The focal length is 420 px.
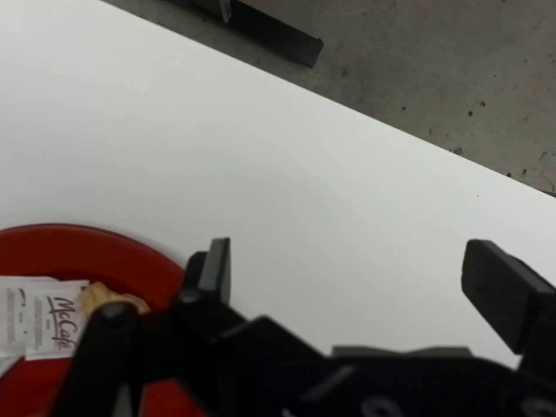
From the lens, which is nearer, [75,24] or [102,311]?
[102,311]

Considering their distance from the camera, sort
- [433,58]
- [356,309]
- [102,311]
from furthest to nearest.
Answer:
[433,58], [356,309], [102,311]

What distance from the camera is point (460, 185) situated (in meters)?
0.331

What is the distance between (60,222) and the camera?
313 mm

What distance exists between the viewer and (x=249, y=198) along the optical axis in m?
0.321

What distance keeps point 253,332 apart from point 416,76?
133.1 cm

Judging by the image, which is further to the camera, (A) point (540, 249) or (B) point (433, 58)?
(B) point (433, 58)

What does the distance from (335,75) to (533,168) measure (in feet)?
2.273

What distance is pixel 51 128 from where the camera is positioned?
301 mm

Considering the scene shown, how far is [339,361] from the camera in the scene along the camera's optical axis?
88 millimetres

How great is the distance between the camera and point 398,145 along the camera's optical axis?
32.3cm

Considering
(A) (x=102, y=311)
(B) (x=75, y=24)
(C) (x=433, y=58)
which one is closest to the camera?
(A) (x=102, y=311)

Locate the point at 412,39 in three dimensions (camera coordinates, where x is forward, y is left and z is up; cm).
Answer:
(127.1, -39.5, 49.9)

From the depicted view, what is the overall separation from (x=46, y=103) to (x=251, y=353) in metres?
0.284

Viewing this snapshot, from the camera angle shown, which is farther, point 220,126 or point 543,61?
point 543,61

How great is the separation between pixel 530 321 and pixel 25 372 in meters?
0.338

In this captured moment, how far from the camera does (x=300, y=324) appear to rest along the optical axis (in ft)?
1.118

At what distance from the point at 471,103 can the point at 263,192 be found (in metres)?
1.198

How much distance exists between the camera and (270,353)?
8.8cm

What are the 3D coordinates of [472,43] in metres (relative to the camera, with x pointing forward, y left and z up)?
(1.289, -0.579, 0.494)

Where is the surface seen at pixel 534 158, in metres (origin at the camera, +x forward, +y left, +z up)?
(1.357, -0.802, 0.155)

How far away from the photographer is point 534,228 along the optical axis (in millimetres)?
340

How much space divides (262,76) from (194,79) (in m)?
0.049
